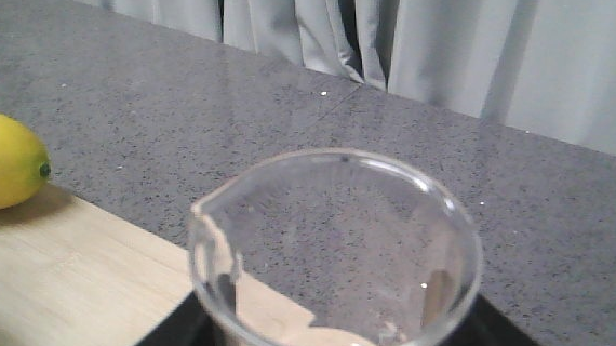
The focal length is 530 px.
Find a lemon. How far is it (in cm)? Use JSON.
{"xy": [16, 156], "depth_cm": 32.0}
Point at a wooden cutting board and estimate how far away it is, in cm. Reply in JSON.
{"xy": [81, 281], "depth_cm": 30.5}
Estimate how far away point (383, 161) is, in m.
0.103
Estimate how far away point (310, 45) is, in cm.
62.6
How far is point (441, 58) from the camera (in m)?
0.561
